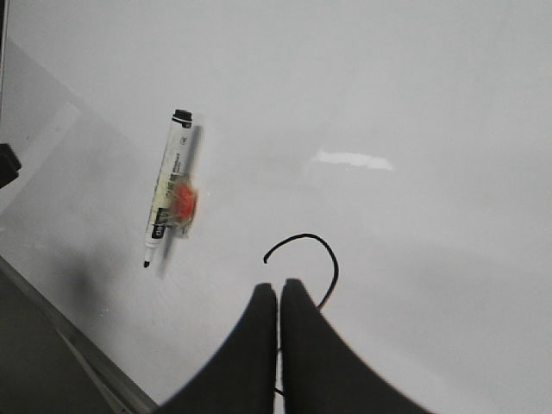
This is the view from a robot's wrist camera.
What distance is the marker seen at (170,189) from the camera at? A rough figure will do.
35cm

the depth at the spot at pixel (209,14)? A rough figure will do.
34cm

Camera distance of the spot at pixel (539,26)? A rough figure will do.
19cm

Relative to the spot at pixel (269,262), how far back does the spot at pixel (14,254) sit? A rough figure will do.
37cm

Say the depth of the spot at pixel (360,133). A rough figure will do.
25cm

Looking at this photo, is the spot at pixel (275,225) or the spot at pixel (444,35) farther from where the picture was taken?
the spot at pixel (275,225)

If you measured straight from the spot at pixel (444,35) to the marker seen at (170,189) with a ruler, what would you get? A rough figure will do.
23cm

